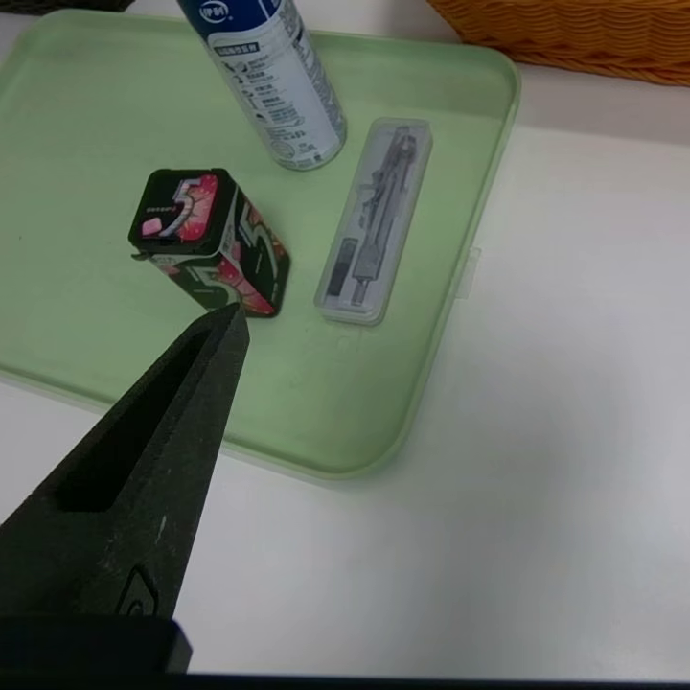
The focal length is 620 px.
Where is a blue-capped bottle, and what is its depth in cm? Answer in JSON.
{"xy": [253, 32], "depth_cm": 28.0}
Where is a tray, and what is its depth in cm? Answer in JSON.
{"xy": [1, 286], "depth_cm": 38.3}
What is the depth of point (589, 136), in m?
0.348
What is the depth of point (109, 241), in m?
0.380
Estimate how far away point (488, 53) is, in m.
0.368
